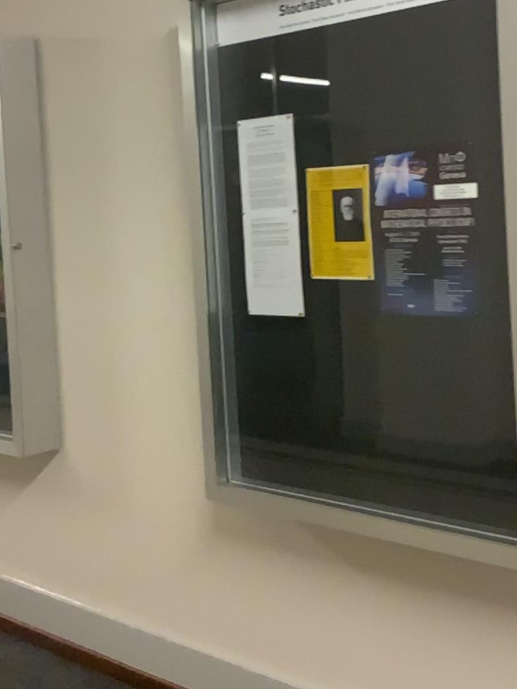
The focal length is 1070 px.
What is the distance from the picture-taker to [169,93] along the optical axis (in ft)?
10.7

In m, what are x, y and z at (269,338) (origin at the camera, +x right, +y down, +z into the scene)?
(0.03, -0.02, 2.99)

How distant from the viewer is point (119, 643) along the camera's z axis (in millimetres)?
3742

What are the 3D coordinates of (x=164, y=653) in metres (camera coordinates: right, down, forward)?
(-0.30, 0.99, 3.59)

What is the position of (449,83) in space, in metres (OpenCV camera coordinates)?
(0.45, -0.62, 2.47)

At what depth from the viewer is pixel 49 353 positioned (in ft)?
12.5

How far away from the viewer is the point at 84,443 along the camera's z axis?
3.79 metres

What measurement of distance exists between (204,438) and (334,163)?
97 centimetres

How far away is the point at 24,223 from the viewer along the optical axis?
3.66 metres

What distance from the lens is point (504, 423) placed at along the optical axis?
8.20 ft

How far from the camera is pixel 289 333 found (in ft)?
9.65

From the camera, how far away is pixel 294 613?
10.4 feet

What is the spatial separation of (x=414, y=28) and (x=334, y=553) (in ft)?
4.70

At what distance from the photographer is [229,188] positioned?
301 centimetres
